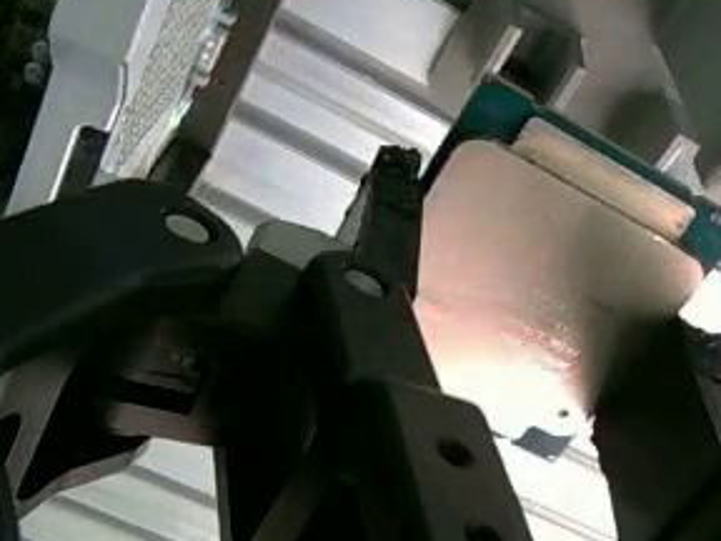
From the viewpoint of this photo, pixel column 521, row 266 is 14.3 cm away.
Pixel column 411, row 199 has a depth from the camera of 13.7 cm.
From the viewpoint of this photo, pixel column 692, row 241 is 14.0 cm away.
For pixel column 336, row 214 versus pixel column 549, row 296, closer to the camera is pixel column 549, row 296.
